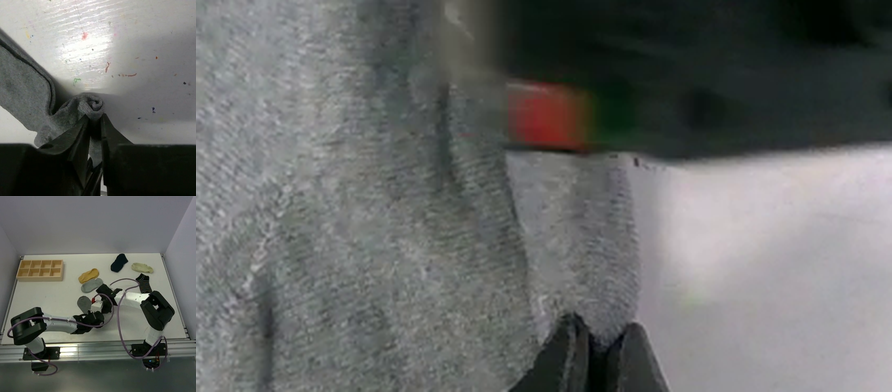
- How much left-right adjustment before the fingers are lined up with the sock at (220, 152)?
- left: 7.0 centimetres
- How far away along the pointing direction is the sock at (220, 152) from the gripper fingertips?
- 2.4 centimetres
